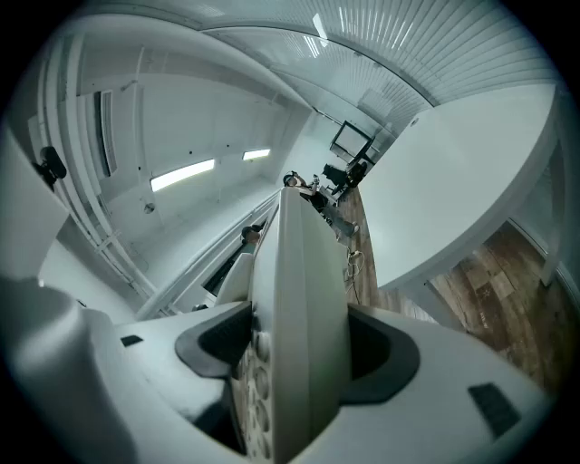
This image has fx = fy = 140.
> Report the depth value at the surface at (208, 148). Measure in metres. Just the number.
2.42
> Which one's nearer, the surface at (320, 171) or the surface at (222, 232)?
surface at (222, 232)
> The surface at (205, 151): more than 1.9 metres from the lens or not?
yes
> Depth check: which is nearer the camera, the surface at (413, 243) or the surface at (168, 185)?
surface at (413, 243)
